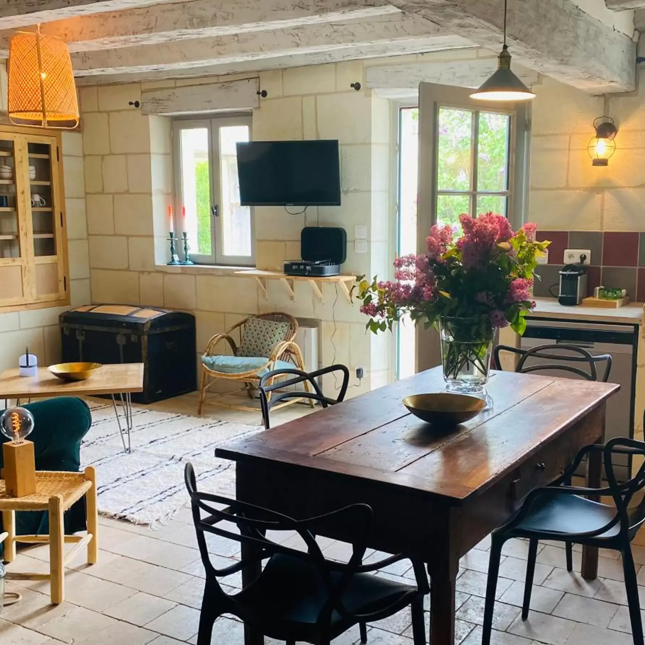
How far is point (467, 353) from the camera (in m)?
2.799
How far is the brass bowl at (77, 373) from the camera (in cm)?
474.2
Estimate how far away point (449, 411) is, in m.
2.602
